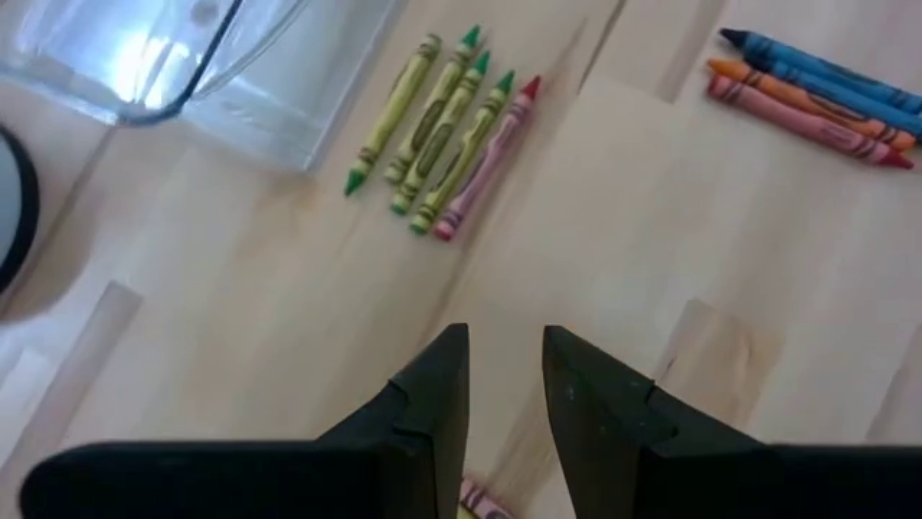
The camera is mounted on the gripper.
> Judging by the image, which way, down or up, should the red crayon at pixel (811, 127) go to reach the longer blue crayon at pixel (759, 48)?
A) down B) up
B
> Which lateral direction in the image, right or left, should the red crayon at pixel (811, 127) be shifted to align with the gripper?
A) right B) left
B
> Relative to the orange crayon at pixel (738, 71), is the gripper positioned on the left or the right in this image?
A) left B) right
A
